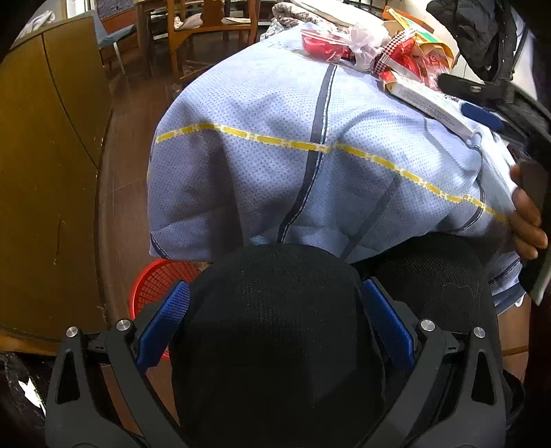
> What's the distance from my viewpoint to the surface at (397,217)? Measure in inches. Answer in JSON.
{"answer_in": 5.3}
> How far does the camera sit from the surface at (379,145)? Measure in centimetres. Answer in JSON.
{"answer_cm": 11.4}
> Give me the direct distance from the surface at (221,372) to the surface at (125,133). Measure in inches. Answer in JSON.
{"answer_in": 44.2}
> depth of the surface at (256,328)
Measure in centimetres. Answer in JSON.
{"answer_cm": 9.0}
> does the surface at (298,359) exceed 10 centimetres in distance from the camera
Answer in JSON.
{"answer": false}
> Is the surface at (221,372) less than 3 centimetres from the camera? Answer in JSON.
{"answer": false}
